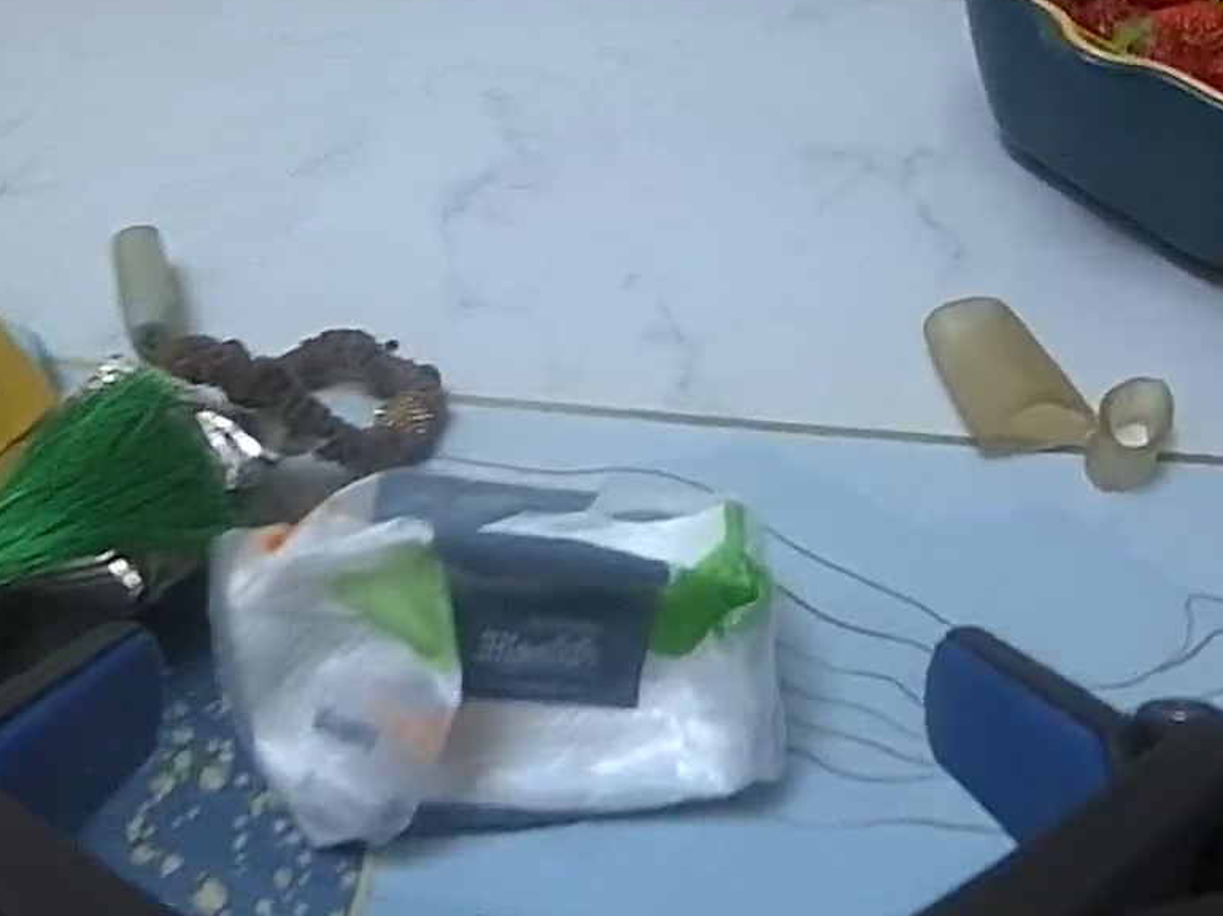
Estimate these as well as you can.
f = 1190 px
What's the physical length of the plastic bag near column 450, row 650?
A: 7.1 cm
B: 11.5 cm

B

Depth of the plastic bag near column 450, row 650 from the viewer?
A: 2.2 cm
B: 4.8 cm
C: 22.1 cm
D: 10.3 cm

C

